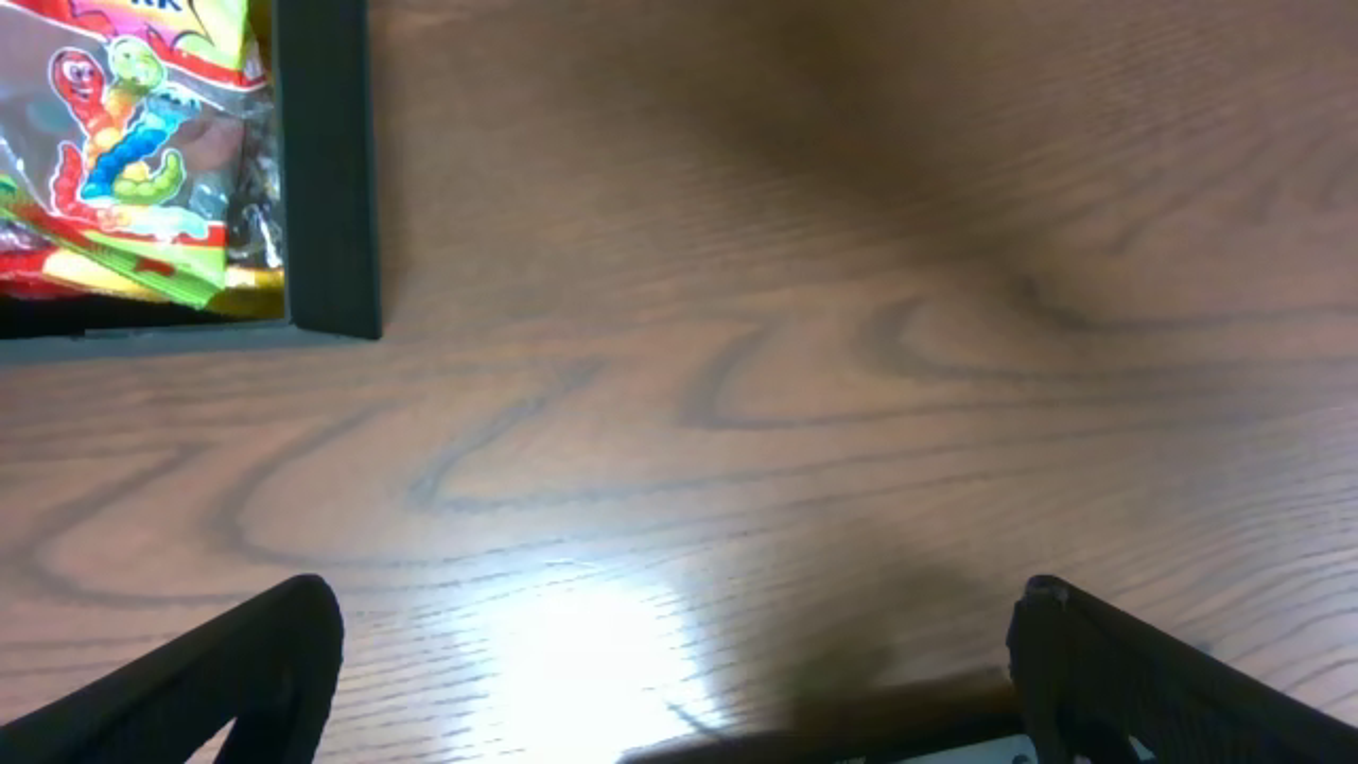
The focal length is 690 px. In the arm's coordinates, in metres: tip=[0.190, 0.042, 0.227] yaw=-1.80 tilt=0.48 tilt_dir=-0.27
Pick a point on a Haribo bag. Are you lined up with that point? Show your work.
Haribo bag: at (134, 88)
Spot straight below the gripper: (664, 476)
Gap right in the image ≈ -0.194 m
Gap up in the image ≈ 0.146 m
Image right, in the arm's axes = (cos(yaw), sin(yaw)) = (cos(-1.80), sin(-1.80)) = (-0.227, -0.974)
Image up, in the arm's axes = (-sin(yaw), cos(yaw)) = (0.974, -0.227)
Move = gap right × image right + gap up × image up = -0.194 × (-0.227, -0.974) + 0.146 × (0.974, -0.227) = (0.186, 0.156) m
New position = tip + move = (0.190, 0.042) + (0.186, 0.156) = (0.376, 0.198) m
Length of the move = √(0.186² + 0.156²) = 0.243 m
Lined up (within 0.02 m)? 0.243 ≥ 0.02, so no
